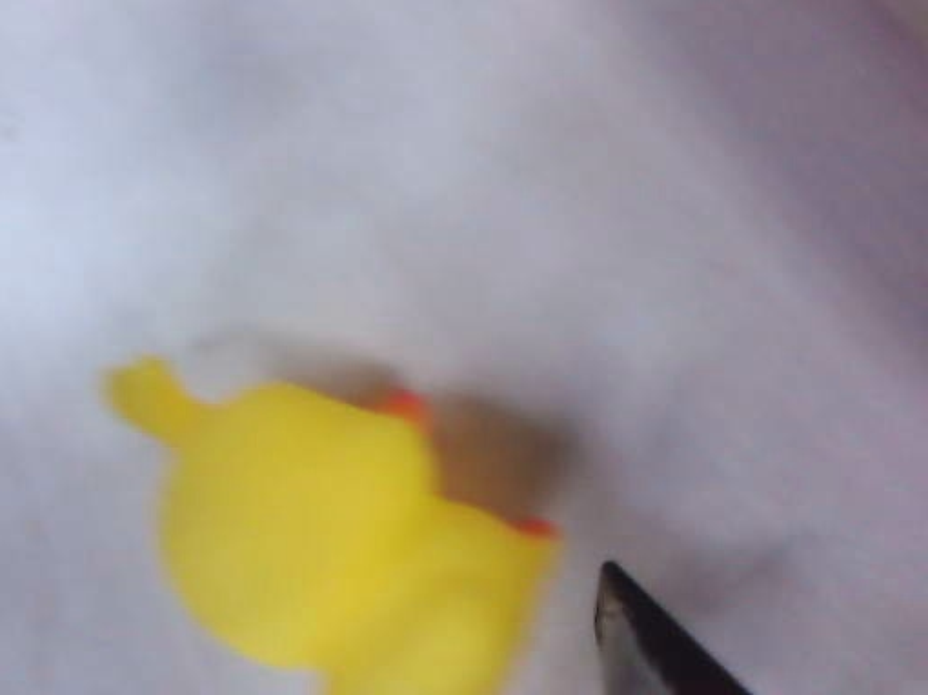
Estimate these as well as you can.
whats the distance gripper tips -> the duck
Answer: roughly 7 millimetres
